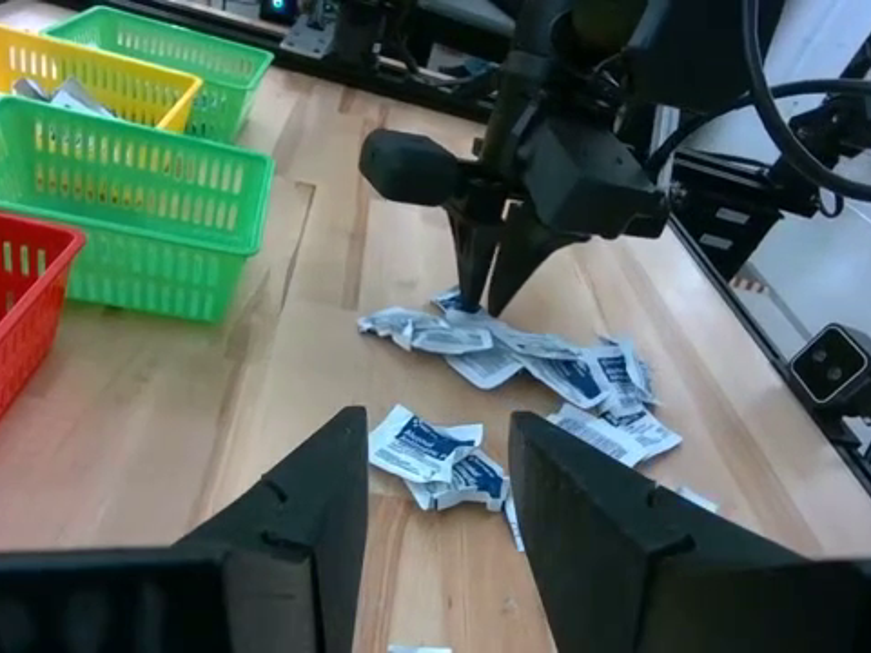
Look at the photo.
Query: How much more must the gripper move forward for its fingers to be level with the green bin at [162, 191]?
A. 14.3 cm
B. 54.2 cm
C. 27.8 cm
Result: C.
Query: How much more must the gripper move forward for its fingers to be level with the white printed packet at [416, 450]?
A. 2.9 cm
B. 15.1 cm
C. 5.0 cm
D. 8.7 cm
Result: B.
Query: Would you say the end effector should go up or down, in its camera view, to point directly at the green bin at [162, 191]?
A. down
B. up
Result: B.
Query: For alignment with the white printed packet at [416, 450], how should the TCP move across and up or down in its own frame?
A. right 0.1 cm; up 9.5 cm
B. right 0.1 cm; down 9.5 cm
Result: B.
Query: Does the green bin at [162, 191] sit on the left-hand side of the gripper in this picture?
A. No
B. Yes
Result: B.
